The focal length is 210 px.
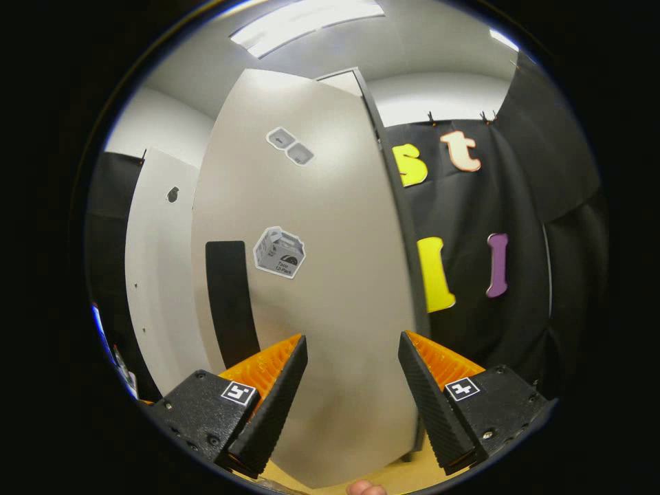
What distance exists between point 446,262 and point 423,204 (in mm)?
278

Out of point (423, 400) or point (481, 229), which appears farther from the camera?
point (481, 229)

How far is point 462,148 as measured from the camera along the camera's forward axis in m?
0.71

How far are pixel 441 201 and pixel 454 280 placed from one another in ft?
1.19

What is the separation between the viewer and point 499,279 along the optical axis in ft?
2.10

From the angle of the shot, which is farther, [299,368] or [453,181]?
[453,181]

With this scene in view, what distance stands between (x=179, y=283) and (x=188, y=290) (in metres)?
0.03

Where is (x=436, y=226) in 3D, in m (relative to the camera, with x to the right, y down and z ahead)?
(0.409, -0.100, 0.730)

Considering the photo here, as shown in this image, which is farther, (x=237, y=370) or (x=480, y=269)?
(x=480, y=269)

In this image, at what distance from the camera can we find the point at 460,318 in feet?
2.22

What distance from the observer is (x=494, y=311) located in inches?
24.85

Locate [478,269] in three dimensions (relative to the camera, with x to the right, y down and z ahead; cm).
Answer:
(59.2, 8.6, 67.2)

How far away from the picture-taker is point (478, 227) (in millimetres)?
681

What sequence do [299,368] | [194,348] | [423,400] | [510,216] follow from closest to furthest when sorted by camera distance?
[423,400], [299,368], [194,348], [510,216]

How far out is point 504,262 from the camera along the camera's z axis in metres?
0.64

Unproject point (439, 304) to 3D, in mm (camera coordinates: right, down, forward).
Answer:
(425, 248, 699)

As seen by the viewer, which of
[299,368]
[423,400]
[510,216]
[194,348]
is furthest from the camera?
[510,216]

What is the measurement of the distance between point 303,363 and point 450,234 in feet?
2.55

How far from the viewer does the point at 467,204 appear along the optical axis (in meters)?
0.69

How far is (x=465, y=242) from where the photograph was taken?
0.69 metres

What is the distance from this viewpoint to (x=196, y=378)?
0.205 ft

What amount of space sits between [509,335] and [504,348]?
0.275 ft

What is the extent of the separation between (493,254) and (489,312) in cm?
28.4
